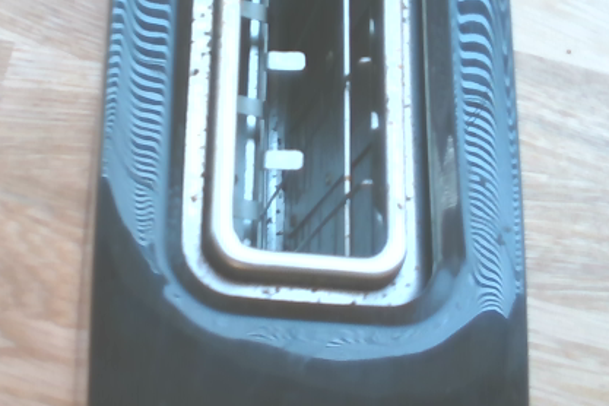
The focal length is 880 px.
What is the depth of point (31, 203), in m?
0.321
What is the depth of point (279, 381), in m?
0.152
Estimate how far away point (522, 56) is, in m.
0.365
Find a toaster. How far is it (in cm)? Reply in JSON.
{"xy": [301, 400], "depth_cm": 15.2}
